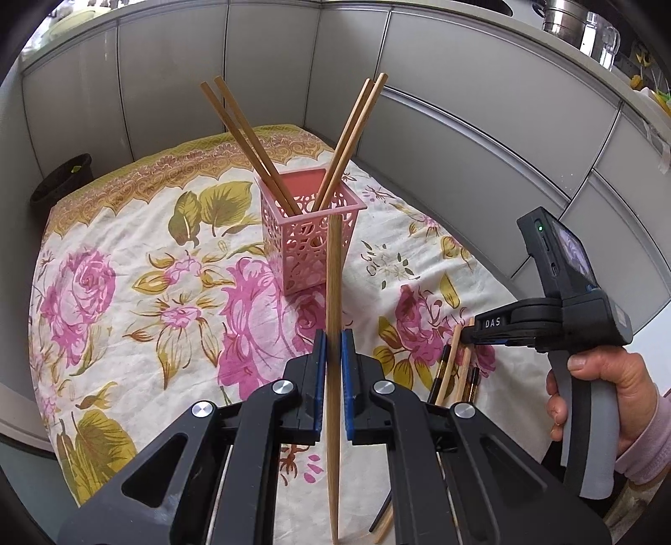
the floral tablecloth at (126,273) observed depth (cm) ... 24
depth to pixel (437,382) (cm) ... 22
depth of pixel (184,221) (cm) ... 30
